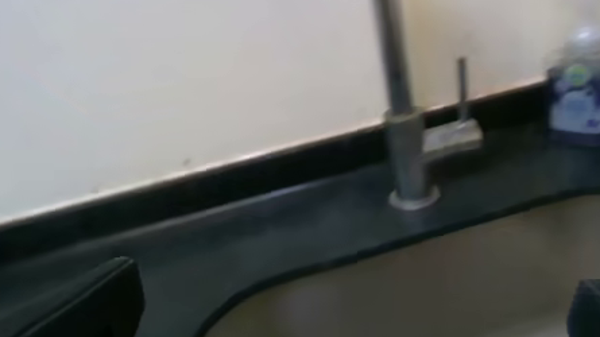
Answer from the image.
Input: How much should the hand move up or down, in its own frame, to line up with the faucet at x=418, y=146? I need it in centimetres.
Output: 12.4 down
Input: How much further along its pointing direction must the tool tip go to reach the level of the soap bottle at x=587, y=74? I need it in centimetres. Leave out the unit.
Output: 35.8
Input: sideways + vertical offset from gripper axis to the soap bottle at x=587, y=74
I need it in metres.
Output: 0.228 right / 0.079 down
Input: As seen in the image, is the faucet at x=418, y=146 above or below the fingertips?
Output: Above
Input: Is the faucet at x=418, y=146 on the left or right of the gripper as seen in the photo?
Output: right
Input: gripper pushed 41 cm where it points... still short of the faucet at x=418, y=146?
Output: No
